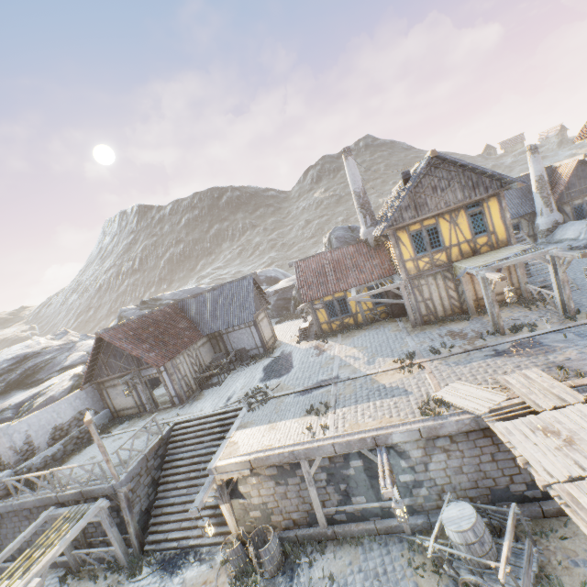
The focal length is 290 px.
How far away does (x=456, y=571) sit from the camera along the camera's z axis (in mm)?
7465

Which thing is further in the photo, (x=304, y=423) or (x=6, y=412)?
(x=6, y=412)

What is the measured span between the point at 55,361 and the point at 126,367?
16.4 meters

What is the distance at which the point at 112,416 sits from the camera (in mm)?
19516

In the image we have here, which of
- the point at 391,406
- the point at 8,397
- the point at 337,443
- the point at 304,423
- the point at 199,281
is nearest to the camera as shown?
the point at 337,443

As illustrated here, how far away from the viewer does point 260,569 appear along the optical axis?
9.74 metres

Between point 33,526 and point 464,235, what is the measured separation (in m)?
23.6

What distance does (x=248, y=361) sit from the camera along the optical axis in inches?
869

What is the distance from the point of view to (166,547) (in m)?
12.2

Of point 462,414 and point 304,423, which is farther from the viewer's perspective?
point 304,423

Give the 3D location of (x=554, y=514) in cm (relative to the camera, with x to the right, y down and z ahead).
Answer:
(765, 646, 860)

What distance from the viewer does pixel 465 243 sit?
15.9 m

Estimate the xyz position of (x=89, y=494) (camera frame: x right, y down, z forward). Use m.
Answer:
(-8.82, 8.70, 12.69)

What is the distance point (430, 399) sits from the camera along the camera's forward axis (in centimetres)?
1052

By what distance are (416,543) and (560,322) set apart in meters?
10.5

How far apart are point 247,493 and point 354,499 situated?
158 inches

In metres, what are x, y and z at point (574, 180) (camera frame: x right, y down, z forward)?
(22.00, -8.86, 22.97)

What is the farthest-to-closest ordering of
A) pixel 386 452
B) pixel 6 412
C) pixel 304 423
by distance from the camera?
pixel 6 412 → pixel 304 423 → pixel 386 452

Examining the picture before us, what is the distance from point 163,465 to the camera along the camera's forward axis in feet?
48.5

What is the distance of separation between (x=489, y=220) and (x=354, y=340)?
32.6 feet

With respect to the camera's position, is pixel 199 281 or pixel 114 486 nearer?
pixel 114 486

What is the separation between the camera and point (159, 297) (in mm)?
39438

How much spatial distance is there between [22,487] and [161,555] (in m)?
7.45
